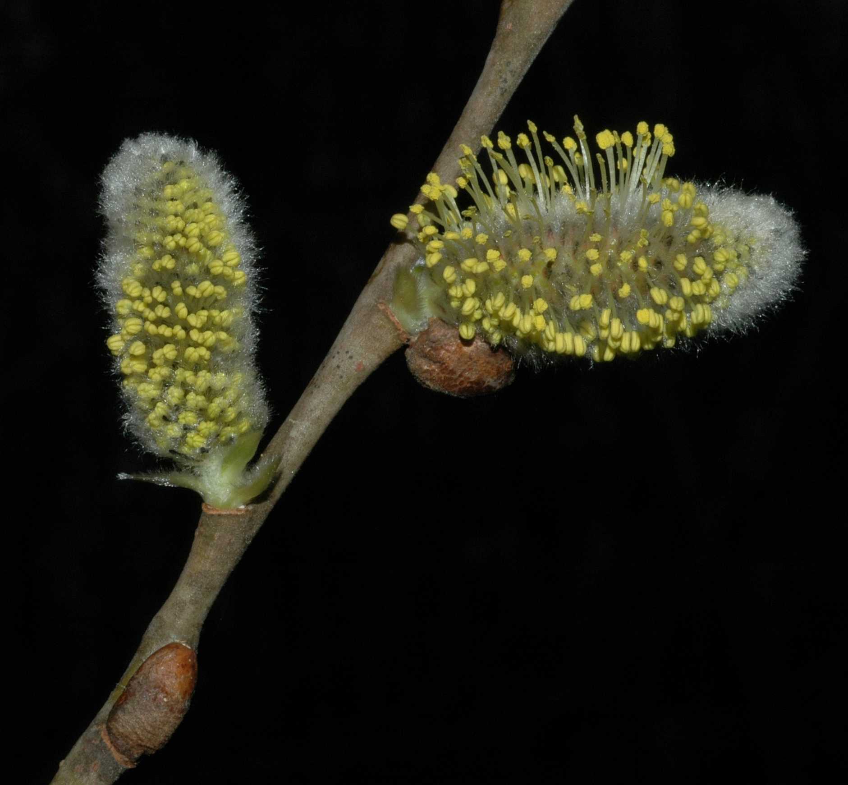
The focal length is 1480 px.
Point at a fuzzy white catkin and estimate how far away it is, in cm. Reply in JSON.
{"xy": [591, 249], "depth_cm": 8.9}
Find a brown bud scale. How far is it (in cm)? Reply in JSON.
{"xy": [153, 703], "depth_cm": 8.7}
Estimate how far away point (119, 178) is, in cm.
8.7
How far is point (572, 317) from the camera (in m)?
0.091
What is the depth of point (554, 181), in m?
0.092
